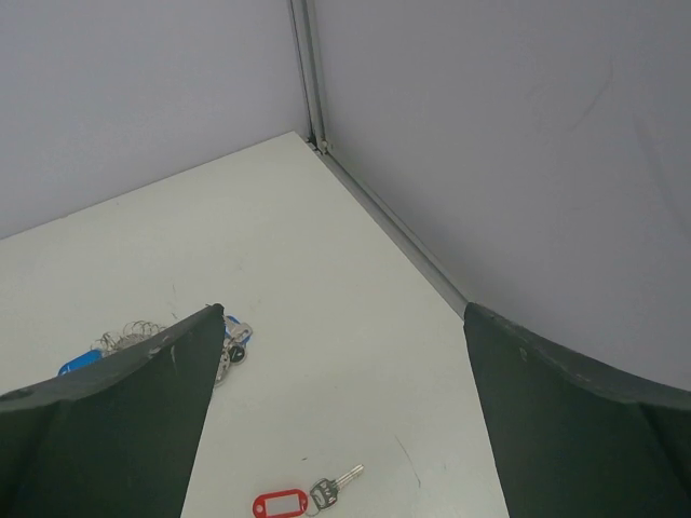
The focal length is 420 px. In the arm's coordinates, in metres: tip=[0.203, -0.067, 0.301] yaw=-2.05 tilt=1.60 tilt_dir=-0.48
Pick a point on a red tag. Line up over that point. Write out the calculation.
Red tag: at (283, 503)
Spot straight below the gripper: (374, 501)
Error right in the picture ~ -0.080 m
Error up in the picture ~ 0.000 m
Picture right, in the arm's axes = (cos(yaw), sin(yaw)) = (cos(-2.05), sin(-2.05)) = (-0.461, -0.887)
Picture up, in the arm's axes = (-sin(yaw), cos(yaw)) = (0.887, -0.461)
Move = error right * picture right + error up * picture up = -0.080 * (-0.461, -0.887) + 0.000 * (0.887, -0.461) = (0.037, 0.071) m
Target = tip + move = (0.203, -0.067) + (0.037, 0.071) = (0.240, 0.004) m
Distance to move = sqrt(0.037**2 + 0.071**2) = 0.080 m
Lined up already (within 0.02 m)? 0.080 >= 0.02, so no
